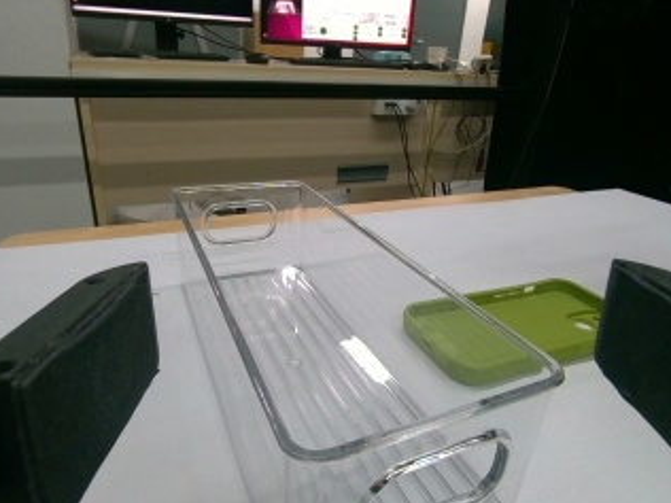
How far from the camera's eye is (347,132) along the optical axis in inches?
64.28

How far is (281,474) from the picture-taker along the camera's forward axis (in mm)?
128

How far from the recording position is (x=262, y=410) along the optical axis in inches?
5.47

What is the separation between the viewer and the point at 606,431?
23.3cm

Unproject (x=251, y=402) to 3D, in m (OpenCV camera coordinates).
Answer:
(-0.029, 0.052, 0.157)

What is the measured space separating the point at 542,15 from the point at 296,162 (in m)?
0.894

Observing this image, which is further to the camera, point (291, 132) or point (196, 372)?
point (291, 132)

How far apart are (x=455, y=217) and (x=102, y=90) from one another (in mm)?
852

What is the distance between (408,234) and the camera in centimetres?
46.7

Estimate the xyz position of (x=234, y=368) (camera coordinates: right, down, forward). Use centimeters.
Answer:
(-4.2, 4.8, 18.9)

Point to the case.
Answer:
(512, 323)

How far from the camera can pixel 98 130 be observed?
1.307 meters

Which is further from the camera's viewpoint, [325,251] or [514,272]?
[514,272]

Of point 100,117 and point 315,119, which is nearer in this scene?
point 100,117

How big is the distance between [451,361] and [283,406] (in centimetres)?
8.6

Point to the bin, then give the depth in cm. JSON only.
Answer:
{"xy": [353, 347], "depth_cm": 28.2}

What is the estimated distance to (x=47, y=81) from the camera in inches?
36.87

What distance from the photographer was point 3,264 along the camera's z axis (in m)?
0.356

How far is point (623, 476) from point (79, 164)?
142.5 centimetres
